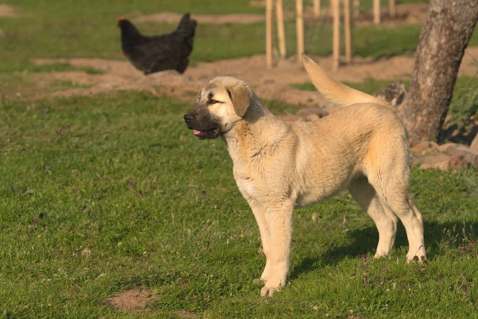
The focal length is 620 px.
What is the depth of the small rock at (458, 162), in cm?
946.1
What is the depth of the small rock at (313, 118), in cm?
1106.6
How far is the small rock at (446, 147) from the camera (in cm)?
1023.4
